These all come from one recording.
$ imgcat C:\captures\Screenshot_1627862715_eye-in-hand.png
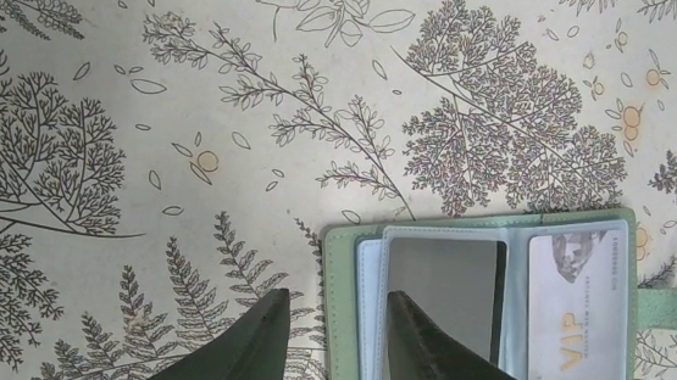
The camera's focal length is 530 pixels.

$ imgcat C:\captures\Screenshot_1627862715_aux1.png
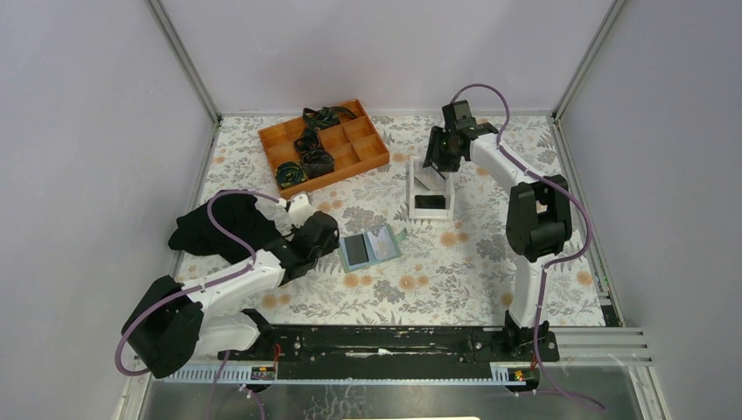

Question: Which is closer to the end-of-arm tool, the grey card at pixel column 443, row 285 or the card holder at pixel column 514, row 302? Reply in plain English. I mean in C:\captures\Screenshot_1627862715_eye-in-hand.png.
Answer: The grey card is the nearer one.

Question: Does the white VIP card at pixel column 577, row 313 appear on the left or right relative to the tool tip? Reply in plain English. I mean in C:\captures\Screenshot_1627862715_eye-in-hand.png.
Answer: I'd say right.

